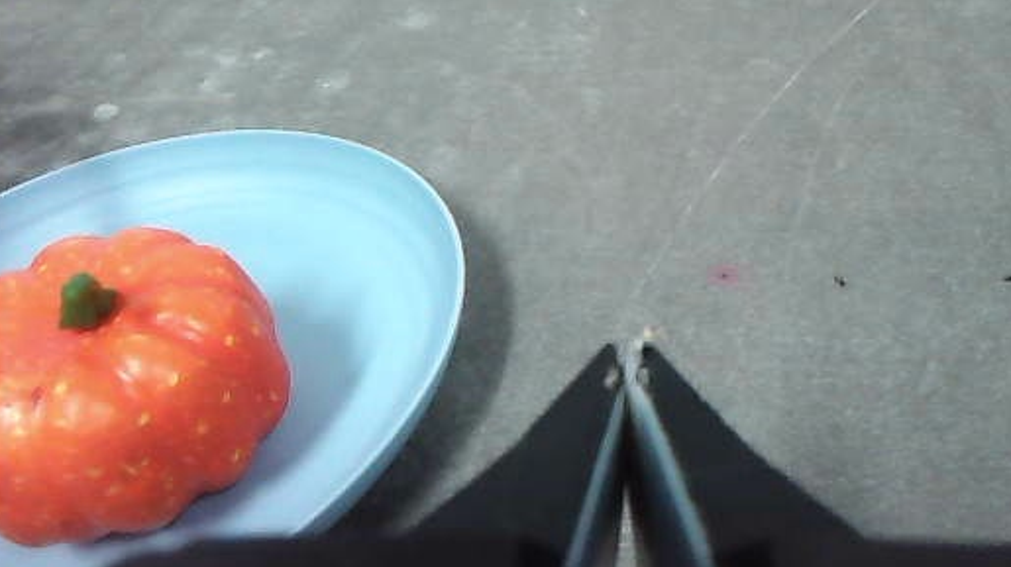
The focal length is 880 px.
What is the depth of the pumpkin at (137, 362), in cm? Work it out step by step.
True size ~ 7.6 cm
Endpoints: (137, 228), (137, 532)
Apparent size = 532 - 228 = 304 px
Distance from the camera = focal length * true size / apparent size = 880 * 7.6 / 304 = 22.0 cm
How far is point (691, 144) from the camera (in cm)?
34.6
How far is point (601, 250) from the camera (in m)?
0.304
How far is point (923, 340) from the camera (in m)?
0.260
